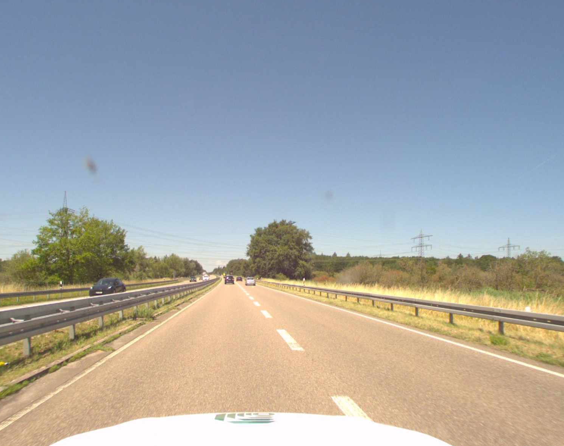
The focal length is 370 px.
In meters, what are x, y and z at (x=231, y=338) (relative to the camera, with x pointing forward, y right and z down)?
(8.71, -1.27, 2.83)

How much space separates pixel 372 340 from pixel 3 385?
7.27 metres

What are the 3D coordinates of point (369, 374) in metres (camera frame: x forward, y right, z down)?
(5.48, 1.30, 2.26)

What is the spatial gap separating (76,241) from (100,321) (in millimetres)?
46531

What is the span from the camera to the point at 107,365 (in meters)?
5.87

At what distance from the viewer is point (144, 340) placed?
329 inches

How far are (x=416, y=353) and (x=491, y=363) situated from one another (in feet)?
4.10

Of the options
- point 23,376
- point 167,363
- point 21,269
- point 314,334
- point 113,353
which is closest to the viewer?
point 23,376

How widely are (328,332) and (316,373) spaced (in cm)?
433

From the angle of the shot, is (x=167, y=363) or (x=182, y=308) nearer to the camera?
(x=167, y=363)

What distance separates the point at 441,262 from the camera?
62.7 metres

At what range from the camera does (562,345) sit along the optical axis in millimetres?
7533

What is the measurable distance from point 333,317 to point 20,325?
1010 cm

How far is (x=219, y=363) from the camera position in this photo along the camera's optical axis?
20.0 ft

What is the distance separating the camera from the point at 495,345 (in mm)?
8041

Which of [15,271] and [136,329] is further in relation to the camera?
[15,271]

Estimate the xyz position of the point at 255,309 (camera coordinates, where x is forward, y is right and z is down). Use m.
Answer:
(16.80, -1.29, 4.00)

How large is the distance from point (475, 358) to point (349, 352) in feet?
7.11

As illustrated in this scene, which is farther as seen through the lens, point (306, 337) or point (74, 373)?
point (306, 337)

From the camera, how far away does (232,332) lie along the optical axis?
31.7 ft

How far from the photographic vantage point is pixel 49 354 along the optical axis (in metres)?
6.22

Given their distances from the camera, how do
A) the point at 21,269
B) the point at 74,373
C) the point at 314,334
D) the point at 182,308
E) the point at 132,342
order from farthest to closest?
1. the point at 21,269
2. the point at 182,308
3. the point at 314,334
4. the point at 132,342
5. the point at 74,373

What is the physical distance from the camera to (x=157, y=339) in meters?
8.45
